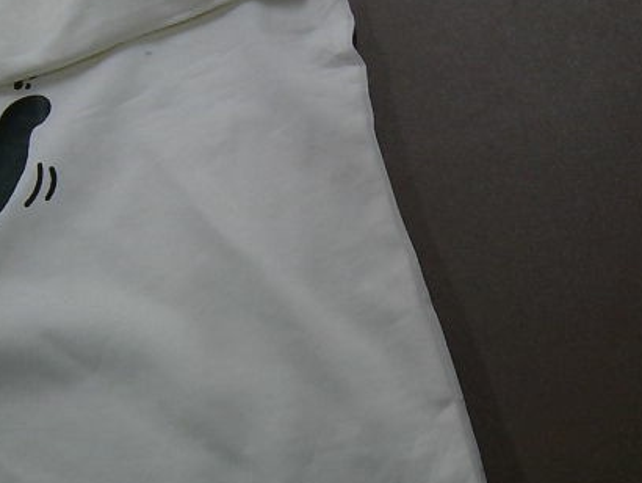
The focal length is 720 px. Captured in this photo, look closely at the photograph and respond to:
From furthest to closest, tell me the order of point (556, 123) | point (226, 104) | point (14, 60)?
point (14, 60) → point (226, 104) → point (556, 123)

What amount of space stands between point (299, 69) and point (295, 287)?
9.8 centimetres

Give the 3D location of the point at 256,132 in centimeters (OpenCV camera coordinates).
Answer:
(-2.8, -4.6, 31.3)

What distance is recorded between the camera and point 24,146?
352mm

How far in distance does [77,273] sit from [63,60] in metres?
0.111

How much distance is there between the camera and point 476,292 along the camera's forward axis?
0.266 meters

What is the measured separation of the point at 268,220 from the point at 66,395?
11.2cm

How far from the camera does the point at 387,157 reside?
0.294 meters

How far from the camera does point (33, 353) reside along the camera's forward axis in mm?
310

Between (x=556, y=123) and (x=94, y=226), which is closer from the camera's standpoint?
(x=556, y=123)

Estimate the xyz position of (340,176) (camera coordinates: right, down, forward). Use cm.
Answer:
(0.8, -2.6, 29.3)

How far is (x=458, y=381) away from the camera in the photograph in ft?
0.838

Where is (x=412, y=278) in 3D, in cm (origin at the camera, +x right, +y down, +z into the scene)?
(3.4, 1.4, 26.7)

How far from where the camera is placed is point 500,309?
0.857 feet

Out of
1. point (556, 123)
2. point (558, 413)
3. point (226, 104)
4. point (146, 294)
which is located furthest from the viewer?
point (226, 104)

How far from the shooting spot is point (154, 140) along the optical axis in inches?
12.96

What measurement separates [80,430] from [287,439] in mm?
90

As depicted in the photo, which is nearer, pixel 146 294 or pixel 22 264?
pixel 146 294

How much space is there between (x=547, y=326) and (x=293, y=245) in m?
0.102

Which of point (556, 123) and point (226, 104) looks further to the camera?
point (226, 104)

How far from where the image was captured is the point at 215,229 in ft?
0.996

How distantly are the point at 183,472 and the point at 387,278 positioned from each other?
108 millimetres

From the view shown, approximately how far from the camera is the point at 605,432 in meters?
0.237
